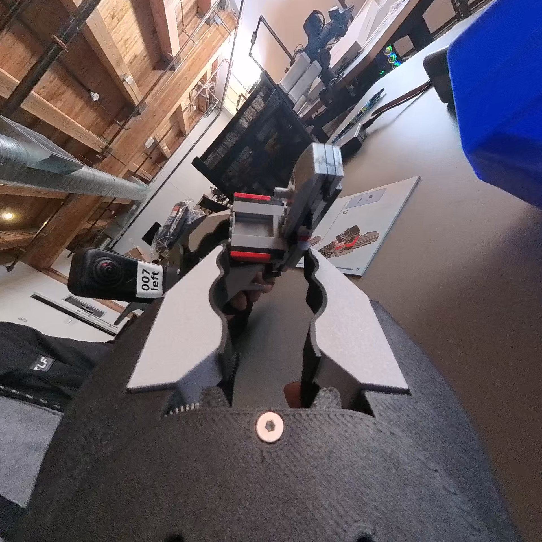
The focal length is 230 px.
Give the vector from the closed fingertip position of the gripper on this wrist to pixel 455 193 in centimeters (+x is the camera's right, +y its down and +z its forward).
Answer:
(15.4, -4.9, 3.5)

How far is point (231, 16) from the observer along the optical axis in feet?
16.02

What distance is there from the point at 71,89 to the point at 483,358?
5.35m

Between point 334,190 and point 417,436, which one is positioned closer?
point 417,436

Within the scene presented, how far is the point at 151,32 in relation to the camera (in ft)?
13.20

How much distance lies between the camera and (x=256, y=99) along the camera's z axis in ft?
2.84

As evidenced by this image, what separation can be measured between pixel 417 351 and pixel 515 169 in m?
0.10

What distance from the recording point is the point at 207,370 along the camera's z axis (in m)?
0.07

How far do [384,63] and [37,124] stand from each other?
4690 mm

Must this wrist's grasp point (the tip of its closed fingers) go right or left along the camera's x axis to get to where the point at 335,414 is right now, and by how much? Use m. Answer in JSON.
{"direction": "right", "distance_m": 0.017}

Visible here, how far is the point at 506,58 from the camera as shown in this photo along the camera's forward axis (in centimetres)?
11.2

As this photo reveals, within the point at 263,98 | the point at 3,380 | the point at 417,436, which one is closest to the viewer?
the point at 417,436

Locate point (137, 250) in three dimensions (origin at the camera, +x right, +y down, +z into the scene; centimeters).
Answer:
(-141.8, -22.0, 241.3)

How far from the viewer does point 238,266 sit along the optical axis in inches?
6.03

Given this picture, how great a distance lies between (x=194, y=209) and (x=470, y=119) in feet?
6.53

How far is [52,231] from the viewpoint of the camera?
4.84m

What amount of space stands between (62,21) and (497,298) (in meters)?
4.65

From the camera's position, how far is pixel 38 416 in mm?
227

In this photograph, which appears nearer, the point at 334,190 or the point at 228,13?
the point at 334,190

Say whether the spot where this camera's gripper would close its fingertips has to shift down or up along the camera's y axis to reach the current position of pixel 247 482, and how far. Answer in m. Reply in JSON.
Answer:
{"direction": "down", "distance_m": 0.054}

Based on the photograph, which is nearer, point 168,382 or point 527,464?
point 168,382

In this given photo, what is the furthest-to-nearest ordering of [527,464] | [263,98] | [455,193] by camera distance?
1. [263,98]
2. [455,193]
3. [527,464]

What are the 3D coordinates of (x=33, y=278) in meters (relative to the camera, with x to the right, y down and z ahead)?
(-4.781, 0.150, 4.571)

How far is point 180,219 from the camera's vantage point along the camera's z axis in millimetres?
1697

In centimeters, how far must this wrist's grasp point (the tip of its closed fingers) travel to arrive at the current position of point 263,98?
96.5

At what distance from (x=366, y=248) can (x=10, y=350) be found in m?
0.42

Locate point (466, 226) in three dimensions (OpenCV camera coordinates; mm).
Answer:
(141, -32, 164)
